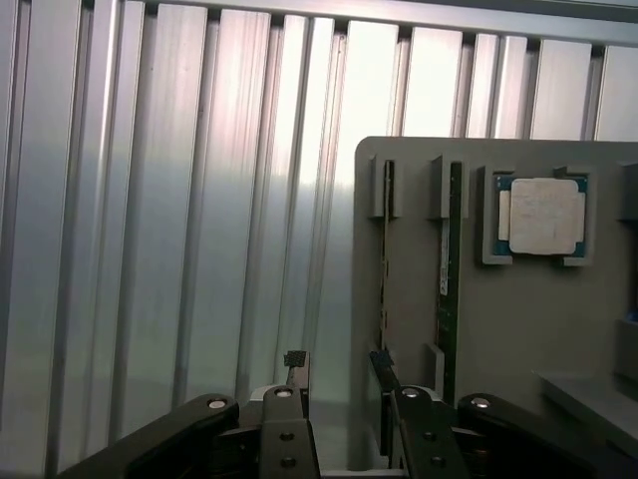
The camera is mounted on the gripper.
Calculate the distance from the point at (501, 35) to the square silver CPU at (543, 216). (Unit: inches) A rough figure will do. Roughly 5 inches
Where in the image can you see a grey holder? (414, 300)
Is the point at (458, 59) in excess of 4.1 inches from the lens? Yes
